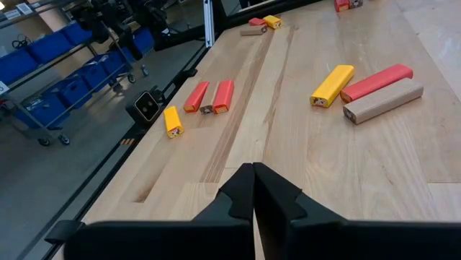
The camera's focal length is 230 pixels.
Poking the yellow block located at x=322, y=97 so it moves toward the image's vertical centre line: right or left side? right
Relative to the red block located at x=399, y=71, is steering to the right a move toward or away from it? toward
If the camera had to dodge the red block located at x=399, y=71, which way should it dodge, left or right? left
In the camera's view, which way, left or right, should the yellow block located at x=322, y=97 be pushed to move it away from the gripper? right
